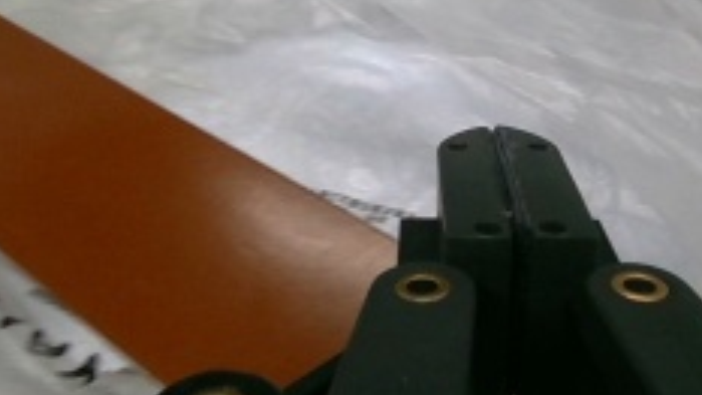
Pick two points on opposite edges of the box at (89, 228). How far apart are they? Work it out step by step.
Real size ≈ 4.9 cm
Opposite edges: (52, 292), (158, 110)
Size in the image = √((158 − 52)² + (292 − 110)²) = 211 px
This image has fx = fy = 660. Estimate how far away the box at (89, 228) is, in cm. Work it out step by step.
Depth = focal length × real size / size in the image = 660 × 4.9 / 211 = 15.3 cm
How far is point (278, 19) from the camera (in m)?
0.25
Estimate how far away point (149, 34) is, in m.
0.24
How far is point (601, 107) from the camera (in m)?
0.22
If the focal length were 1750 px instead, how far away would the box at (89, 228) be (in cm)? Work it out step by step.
Depth = focal length × real size / size in the image = 1750 × 4.9 / 211 = 40.6 cm
